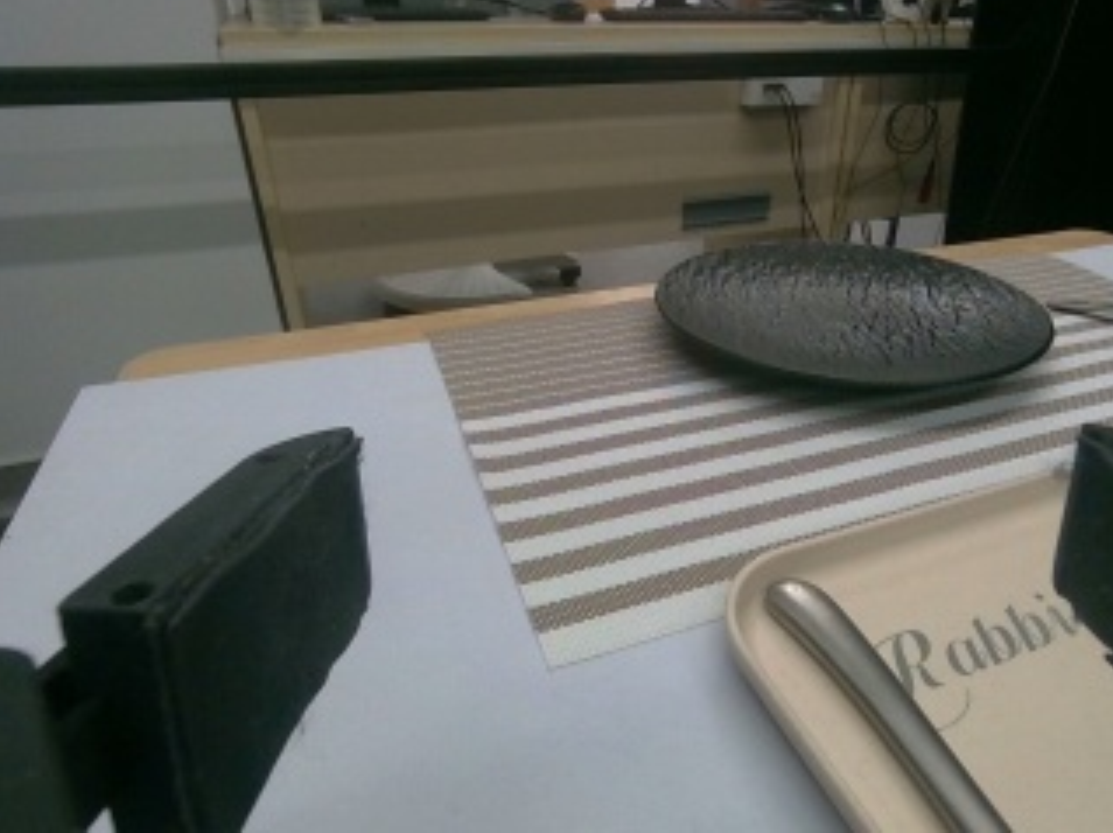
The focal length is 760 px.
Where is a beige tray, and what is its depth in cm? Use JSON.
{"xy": [1072, 754], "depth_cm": 18.9}
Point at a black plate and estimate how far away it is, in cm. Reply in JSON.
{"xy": [834, 313], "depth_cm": 42.8}
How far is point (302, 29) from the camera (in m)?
1.171
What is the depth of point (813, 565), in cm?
24.5
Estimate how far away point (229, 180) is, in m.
1.222
